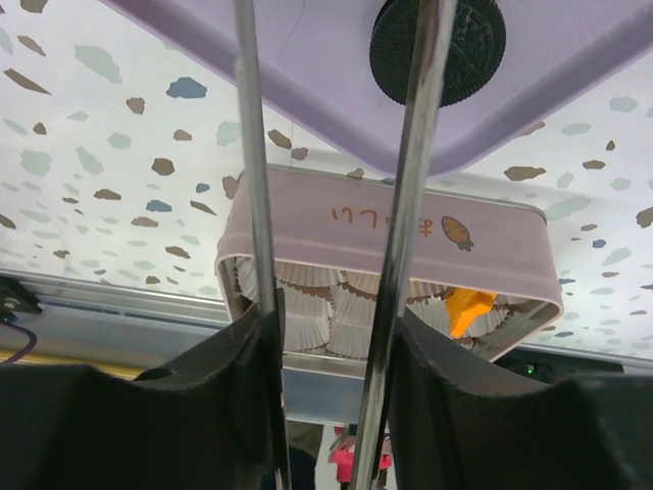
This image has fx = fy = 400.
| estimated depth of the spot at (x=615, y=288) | 28.7 cm |
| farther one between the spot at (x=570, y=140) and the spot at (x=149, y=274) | the spot at (x=149, y=274) |
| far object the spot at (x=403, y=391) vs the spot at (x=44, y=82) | the spot at (x=44, y=82) |
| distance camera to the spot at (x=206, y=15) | 14.8 cm |
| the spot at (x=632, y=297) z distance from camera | 29.5 cm |
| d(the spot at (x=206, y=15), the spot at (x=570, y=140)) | 16.4 cm |
